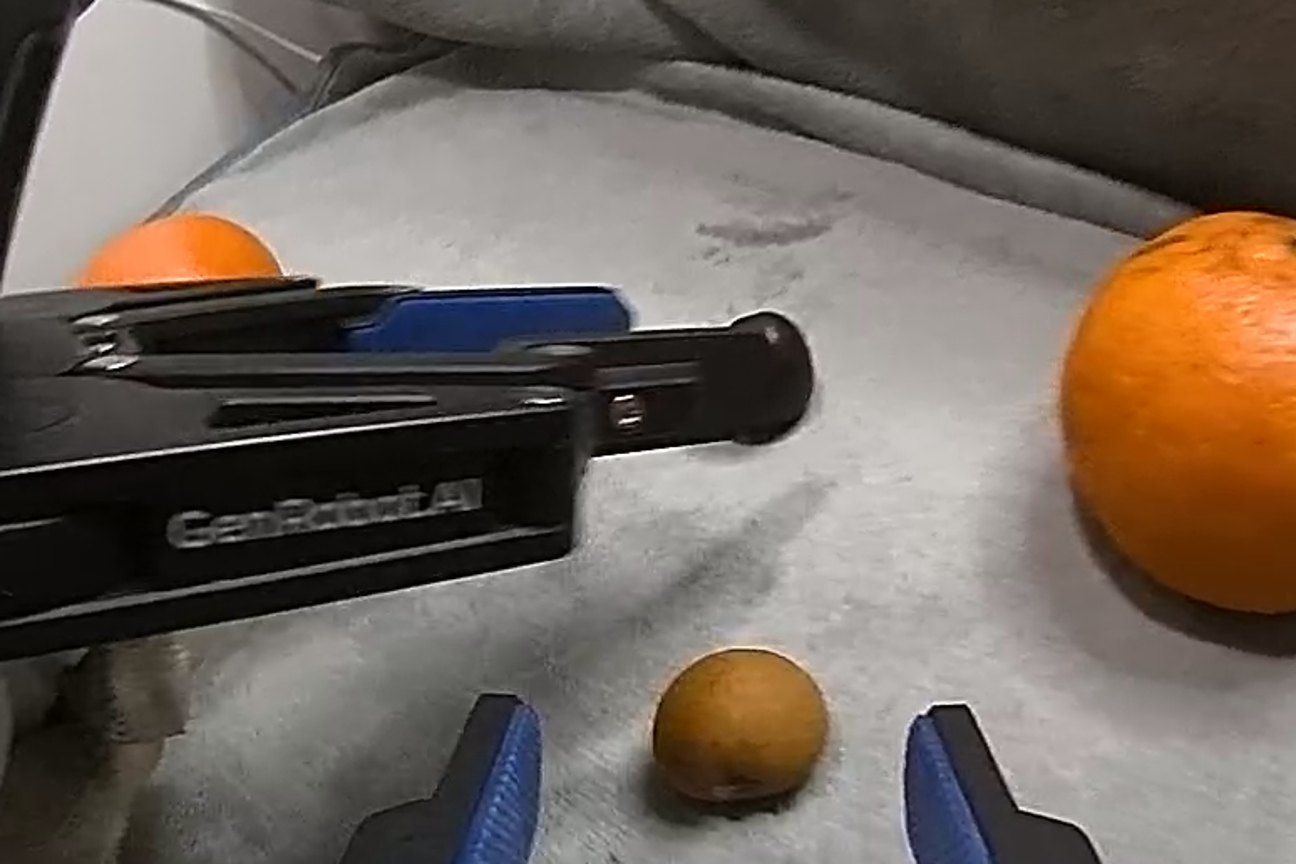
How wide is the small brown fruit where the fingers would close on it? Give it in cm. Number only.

2.8

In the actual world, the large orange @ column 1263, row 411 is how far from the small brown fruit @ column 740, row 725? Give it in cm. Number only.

9.1

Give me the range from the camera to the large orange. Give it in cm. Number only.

13.4

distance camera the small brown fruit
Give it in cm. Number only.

15.3

